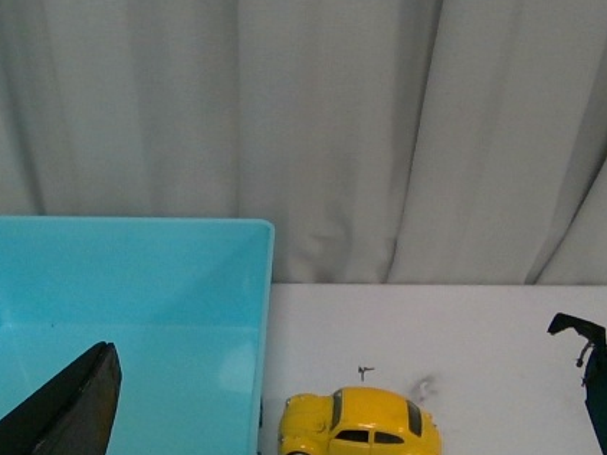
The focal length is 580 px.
### Looking at this photo, is pixel column 479, row 118 farther from the camera than pixel column 379, row 280?
no

### 20 centimetres — is pixel column 593, row 102 closer than that to the camera?
no

### Figure out the depth difference between pixel column 176, row 56 and the closer pixel column 45, row 445
I need it in centimetres.
I'd say 32.7 centimetres.

